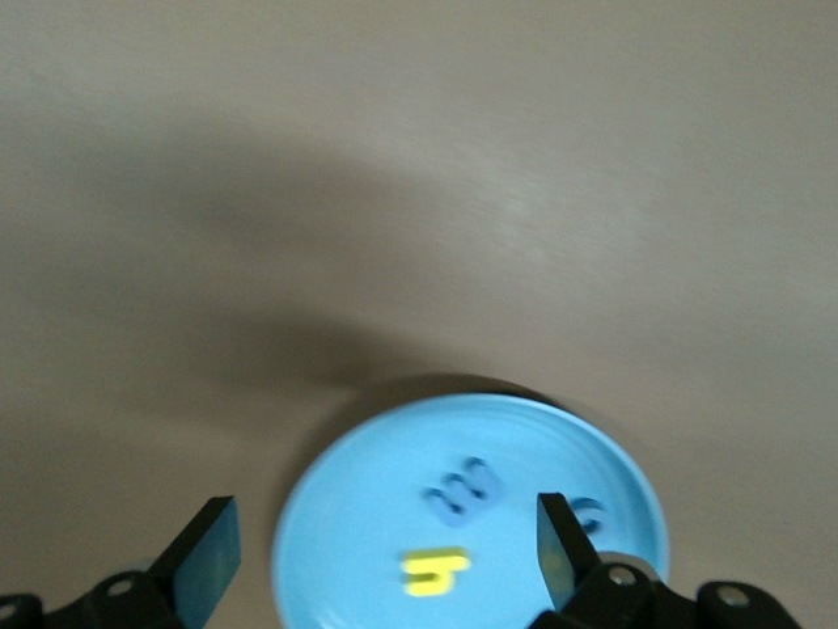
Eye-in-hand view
[request] I'm wondering whether the yellow lower-case letter located at (432, 573) is less wide than 5.4 cm. Return a boolean.
[reply] true
[request] What depth does the camera see the light blue plate located at (352, 526) at?
[reply] 26.3 cm
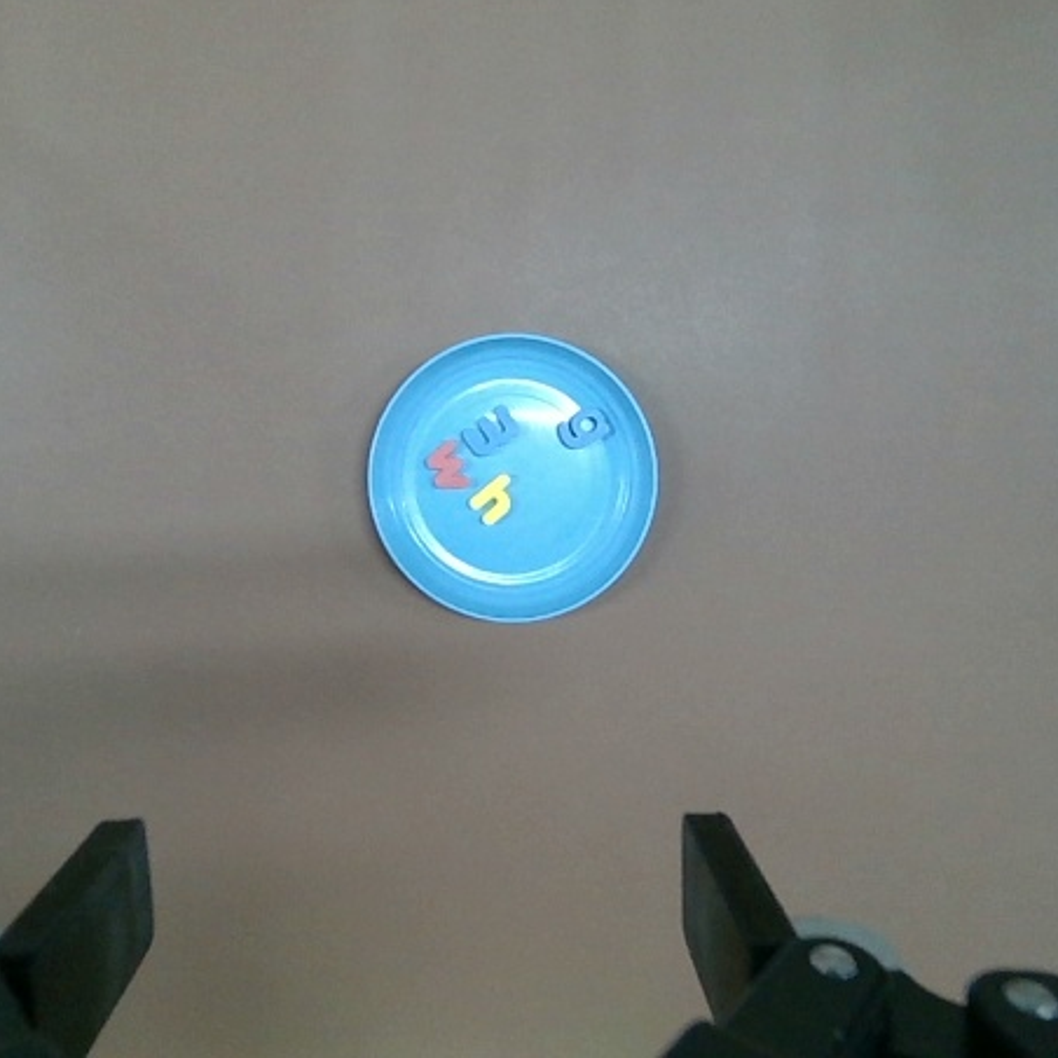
[request] I'm wondering whether the blue plate located at (532, 579) is less wide than 12 cm. Return a boolean.
[reply] false
[request] What depth does the camera see the blue plate located at (532, 579) at?
[reply] 63.7 cm
